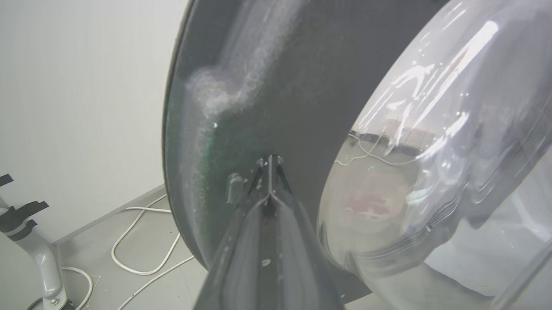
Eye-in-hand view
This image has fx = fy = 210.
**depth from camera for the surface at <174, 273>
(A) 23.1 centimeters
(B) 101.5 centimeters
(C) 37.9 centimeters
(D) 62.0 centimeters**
(D) 62.0 centimeters

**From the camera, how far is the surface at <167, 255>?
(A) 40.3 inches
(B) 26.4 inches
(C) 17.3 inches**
(B) 26.4 inches

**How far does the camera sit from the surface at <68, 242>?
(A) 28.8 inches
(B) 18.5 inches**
(A) 28.8 inches

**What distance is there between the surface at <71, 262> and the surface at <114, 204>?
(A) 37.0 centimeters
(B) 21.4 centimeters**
(B) 21.4 centimeters

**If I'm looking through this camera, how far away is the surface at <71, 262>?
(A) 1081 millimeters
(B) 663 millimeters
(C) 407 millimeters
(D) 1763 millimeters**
(B) 663 millimeters

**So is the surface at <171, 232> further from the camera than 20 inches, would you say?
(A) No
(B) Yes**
(B) Yes

